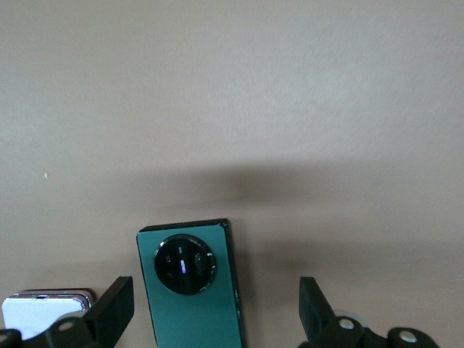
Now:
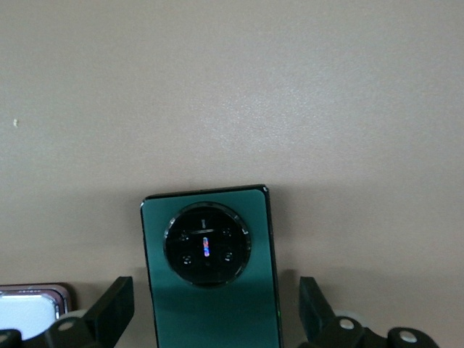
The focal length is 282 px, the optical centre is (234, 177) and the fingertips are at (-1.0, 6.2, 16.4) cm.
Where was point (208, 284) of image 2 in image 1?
[187, 292]
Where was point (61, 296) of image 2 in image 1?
[86, 299]
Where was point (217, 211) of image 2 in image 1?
[190, 241]
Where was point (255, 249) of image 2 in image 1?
[218, 268]
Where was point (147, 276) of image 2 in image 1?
[144, 287]
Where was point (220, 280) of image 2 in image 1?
[195, 290]
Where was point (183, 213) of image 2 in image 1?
[166, 242]
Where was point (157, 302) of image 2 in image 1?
[152, 305]
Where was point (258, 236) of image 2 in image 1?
[220, 260]
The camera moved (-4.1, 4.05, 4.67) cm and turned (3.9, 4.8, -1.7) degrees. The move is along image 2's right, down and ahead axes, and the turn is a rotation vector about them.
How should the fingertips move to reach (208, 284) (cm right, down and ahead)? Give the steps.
Same point in image 1: (187, 292)
Lens distortion: small
With the camera's turn undone = (187, 292) rotated by (-3.9, -4.8, 1.7) degrees = (157, 316)
Shift in x = 157 - 208 = -51 px
Pixels from centre = 157 - 234 = -77 px
Depth = (focal length × move right - pixels from centre × move ahead) / shift = (282 × (-4.1) - (-77) × 4.67) / (-51) = (-1156.2 - (-359.59)) / (-51) = -796.61 / (-51) = 15.6 cm
Right of the camera = (x - centre x) × depth / focal length = (208 - 234) × 15.6 / 282 = -1.4 cm
Down from the camera = (y - centre y) × depth / focal length = (284 - 177) × 15.6 / 282 = 5.9 cm
Offset = (right, down, depth) - fingertips = (-1.4, 5.9, 15.6) - (-1.0, 6.2, 16.4) = (-0.4, -0.3, -0.8) cm
Would closing now pinch that exact spot? yes
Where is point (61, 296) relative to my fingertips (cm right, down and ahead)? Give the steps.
Same point in image 1: (86, 299)
Lens distortion: small
With the camera's turn undone = (86, 299) rotated by (-3.9, -4.8, 1.7) degrees = (44, 324)
Shift in y = 324 - 296 = 28 px
Pixels from centre = 324 - 177 = 147 px
Depth = (focal length × move down - pixels from centre × move ahead) / shift = (282 × 4.05 - 147 × 4.67) / 28 = (1142.1 - 686.49) / 28 = 455.61 / 28 = 16.3 cm
Right of the camera ≈ -10.2 cm
Down from the camera ≈ 6.9 cm
Offset = (right, down, depth) - fingertips = (-10.2, 6.9, 16.3) - (-1.0, 6.2, 16.4) = (-9.2, 0.7, -0.1) cm
Would closing now pinch that exact spot? no
